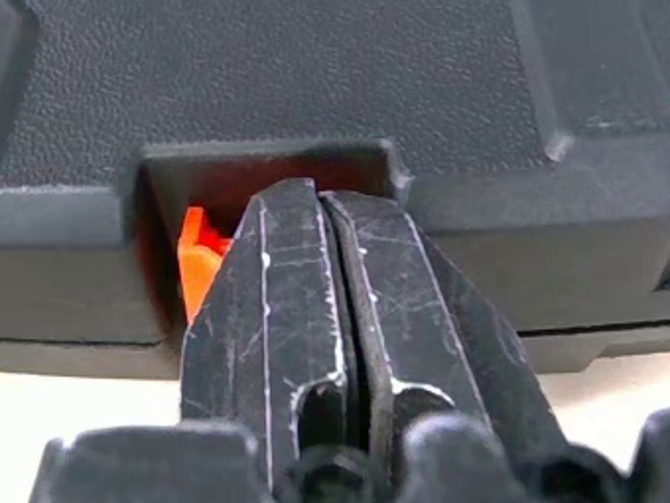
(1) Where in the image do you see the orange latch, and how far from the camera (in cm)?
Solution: (200, 257), 10.8cm
